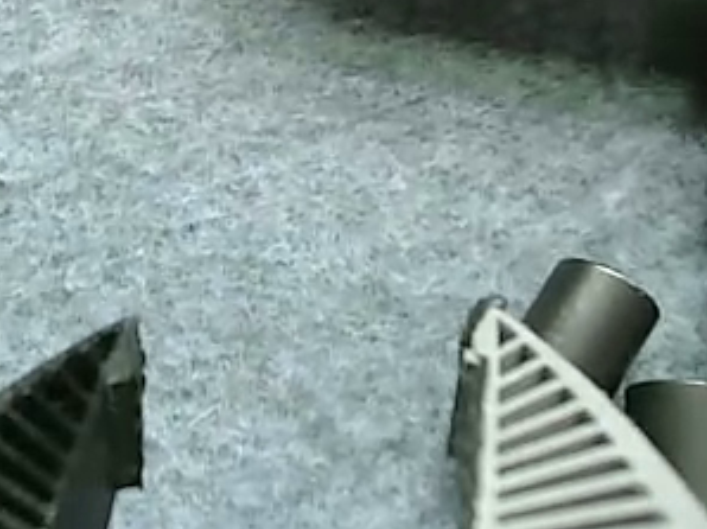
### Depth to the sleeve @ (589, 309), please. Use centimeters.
17.4 centimeters

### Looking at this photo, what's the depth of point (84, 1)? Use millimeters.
208 millimeters

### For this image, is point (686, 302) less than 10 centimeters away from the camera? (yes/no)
No

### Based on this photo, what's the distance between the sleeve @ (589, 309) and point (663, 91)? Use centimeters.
5.1 centimeters

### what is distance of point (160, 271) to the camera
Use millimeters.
192 millimeters

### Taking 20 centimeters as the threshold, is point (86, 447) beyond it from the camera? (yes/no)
No

